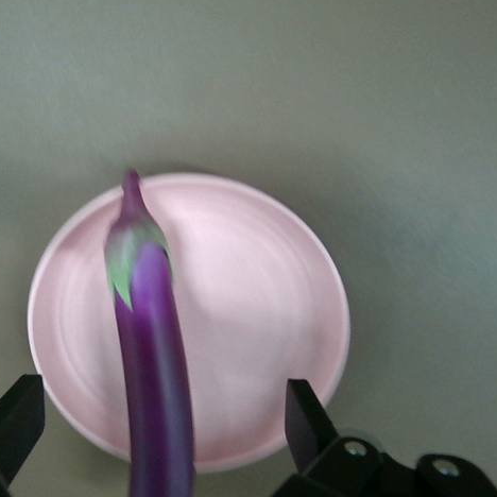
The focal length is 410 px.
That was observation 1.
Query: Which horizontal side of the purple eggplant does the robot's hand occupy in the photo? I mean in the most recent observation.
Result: right
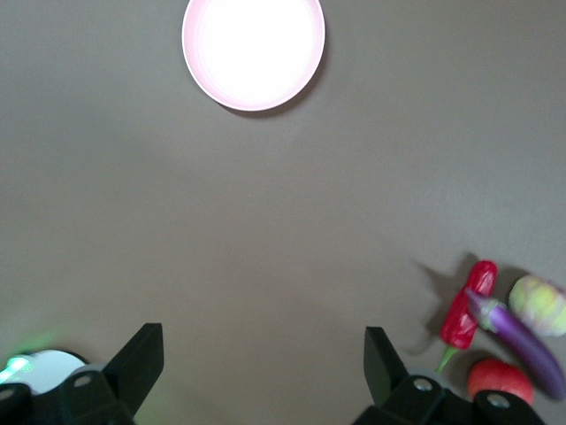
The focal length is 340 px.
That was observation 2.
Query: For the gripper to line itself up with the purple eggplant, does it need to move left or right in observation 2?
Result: right
